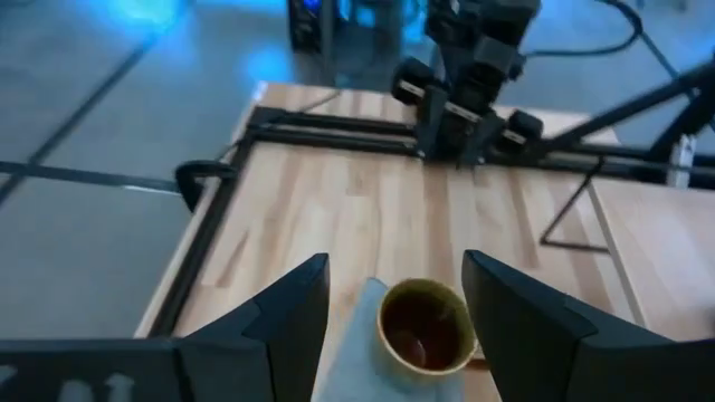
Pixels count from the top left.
<question>The spot at 258,37 is how far from the camera?</question>
<answer>2296 millimetres</answer>
<question>From where the camera sits, does the spot at 126,38 lie nearer than the spot at 332,344? Return a boolean.</question>
<answer>False</answer>
<question>I'd like to know the distance between the spot at 191,316 and the spot at 332,344.</question>
<answer>185 millimetres</answer>
<question>Need the closer of the spot at 191,316 and the spot at 487,277 to the camera.</question>
<answer>The spot at 487,277</answer>
